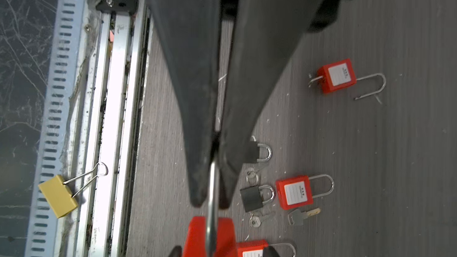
Because of the grey-headed key seen at (302, 215), which side of the frame is the safe lane, left or right? Left.
To centre the grey-headed key seen at (302, 215) in the next shot, should the wrist yaw left or right? Right.
